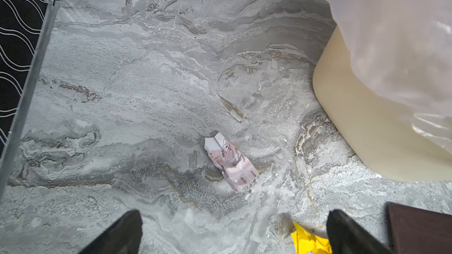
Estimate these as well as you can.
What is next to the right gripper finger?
a crumpled yellow scrap
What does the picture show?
A grey marbled surface with a crumpled pink and white scrap in the middle, a yellow scrap near the gripper, and a beige bin with a plastic liner at the right.
If we only count the gripper's forward direction, how far is the pink-printed scrap at 231,165 from the fingertips? Measure in centimetres.
Approximately 12.4 cm.
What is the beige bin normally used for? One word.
trash
